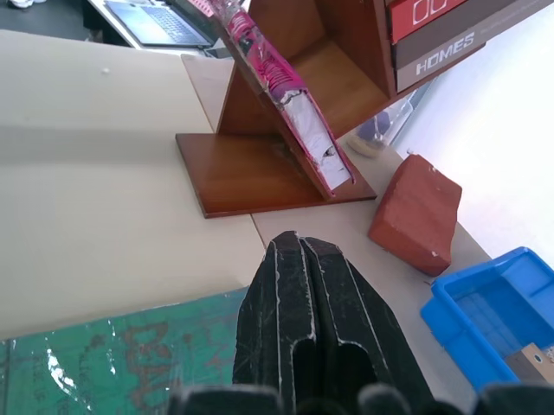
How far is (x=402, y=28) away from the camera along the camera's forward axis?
1.001 ft

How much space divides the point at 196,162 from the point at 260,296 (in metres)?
0.41

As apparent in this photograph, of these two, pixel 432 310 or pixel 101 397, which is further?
pixel 432 310

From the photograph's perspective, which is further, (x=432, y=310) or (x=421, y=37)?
(x=432, y=310)

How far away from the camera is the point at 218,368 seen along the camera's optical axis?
0.931ft

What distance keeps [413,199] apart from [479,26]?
0.851 ft

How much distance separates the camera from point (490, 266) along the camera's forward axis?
1.463 feet

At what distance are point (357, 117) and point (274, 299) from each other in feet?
1.21

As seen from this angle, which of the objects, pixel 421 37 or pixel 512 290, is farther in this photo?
pixel 512 290

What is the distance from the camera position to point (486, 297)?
1.551 ft

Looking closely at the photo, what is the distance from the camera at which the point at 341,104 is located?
0.41m

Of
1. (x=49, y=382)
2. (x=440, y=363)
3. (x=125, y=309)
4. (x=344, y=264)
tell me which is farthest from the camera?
(x=440, y=363)

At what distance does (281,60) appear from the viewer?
26.1 cm

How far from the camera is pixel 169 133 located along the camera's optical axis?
49.7cm

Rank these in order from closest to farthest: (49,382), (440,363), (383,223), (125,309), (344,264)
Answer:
(344,264) < (49,382) < (125,309) < (440,363) < (383,223)

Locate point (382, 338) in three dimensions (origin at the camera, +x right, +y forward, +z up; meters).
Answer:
(0.019, 0.060, -0.023)

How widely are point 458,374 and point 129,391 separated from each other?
346 mm

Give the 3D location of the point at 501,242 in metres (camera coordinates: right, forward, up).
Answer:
(0.486, 0.716, -0.075)

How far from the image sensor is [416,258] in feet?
1.56

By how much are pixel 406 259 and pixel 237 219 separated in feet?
0.81

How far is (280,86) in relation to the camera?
253mm

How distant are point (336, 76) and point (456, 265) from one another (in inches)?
13.26

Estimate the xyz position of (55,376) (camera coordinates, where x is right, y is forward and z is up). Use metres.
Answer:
(-0.156, 0.243, -0.122)
